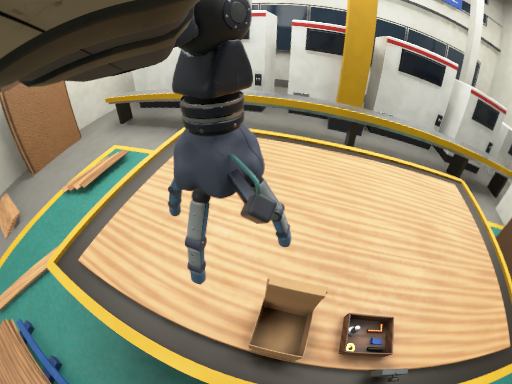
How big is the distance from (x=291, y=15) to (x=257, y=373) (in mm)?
7117

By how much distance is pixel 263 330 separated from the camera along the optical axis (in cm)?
58.3

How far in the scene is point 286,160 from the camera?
134.0cm

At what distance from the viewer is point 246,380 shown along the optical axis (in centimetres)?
47.2

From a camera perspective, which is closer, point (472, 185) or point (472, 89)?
point (472, 89)

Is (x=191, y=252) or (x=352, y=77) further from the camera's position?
(x=352, y=77)

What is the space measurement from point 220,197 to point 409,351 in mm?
856

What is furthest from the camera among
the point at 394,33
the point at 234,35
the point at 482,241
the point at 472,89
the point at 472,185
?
the point at 394,33

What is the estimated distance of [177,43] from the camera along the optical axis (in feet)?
0.36

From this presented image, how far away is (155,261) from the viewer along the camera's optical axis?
76.8cm

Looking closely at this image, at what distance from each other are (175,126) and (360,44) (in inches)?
144.76

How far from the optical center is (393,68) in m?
2.79

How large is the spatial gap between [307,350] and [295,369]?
0.253 feet

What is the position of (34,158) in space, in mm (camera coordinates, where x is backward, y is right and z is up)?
(-2545, -4485, 678)

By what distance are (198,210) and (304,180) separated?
1044 mm

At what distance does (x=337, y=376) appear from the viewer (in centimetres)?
46.3

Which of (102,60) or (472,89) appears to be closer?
(102,60)

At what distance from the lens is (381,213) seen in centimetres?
98.7

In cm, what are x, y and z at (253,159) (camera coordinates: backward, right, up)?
(-20.4, -0.2, 3.2)

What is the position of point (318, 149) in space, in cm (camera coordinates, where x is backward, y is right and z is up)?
(-146.7, 45.3, 30.8)

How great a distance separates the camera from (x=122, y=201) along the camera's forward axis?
1062mm

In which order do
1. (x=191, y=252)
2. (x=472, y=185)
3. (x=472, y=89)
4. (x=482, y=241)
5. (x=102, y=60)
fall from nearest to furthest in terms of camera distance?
(x=102, y=60), (x=191, y=252), (x=482, y=241), (x=472, y=89), (x=472, y=185)

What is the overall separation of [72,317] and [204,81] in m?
2.11
